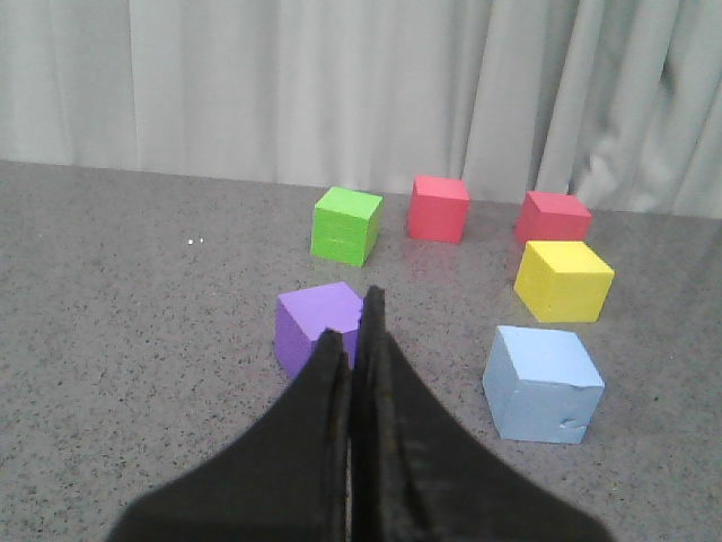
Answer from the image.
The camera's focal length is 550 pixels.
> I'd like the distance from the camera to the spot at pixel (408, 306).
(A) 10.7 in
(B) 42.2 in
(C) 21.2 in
(C) 21.2 in
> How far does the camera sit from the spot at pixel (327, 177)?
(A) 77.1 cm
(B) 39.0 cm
(A) 77.1 cm
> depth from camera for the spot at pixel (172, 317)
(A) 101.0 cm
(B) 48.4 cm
(B) 48.4 cm
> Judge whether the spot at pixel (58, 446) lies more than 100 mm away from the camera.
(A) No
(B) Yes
(B) Yes
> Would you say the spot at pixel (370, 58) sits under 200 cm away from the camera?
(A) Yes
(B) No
(A) Yes
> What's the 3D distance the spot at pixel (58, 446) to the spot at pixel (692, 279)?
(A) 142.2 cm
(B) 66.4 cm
(B) 66.4 cm
